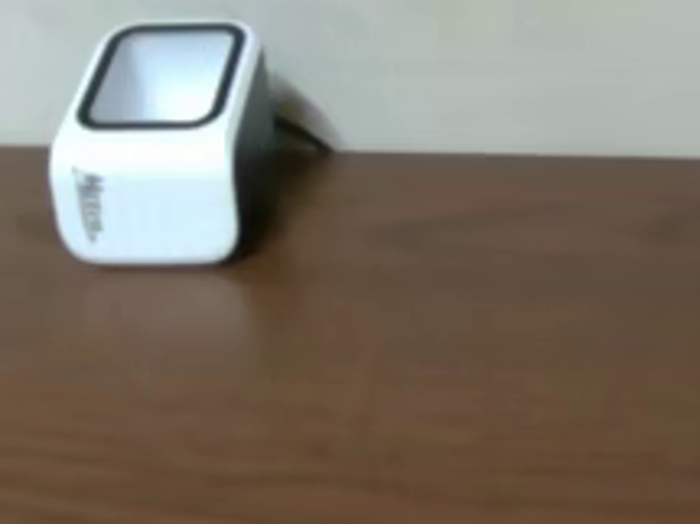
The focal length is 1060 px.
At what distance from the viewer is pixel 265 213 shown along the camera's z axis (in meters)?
0.580

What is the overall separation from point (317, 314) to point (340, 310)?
10 mm

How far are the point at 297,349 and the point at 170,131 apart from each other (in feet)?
0.410

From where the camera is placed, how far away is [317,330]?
47.0 centimetres

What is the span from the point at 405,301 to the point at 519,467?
0.129m

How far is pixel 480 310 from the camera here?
0.471m

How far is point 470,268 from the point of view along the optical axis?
1.657ft

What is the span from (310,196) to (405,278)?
0.113 m

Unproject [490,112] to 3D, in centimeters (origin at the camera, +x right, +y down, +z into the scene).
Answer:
(8.2, -8.5, 60.6)

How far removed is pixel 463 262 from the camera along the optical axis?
509 mm

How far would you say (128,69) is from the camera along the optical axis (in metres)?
0.559

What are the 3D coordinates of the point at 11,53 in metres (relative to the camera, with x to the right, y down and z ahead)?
(-0.195, -0.122, 0.674)

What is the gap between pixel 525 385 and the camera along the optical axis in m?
0.416

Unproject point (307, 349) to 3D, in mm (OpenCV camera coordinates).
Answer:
(-16, 38, 458)

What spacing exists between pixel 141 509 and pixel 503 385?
143 millimetres

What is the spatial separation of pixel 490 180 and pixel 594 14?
0.106 m

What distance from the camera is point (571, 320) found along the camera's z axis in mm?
454

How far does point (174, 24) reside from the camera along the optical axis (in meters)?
0.635
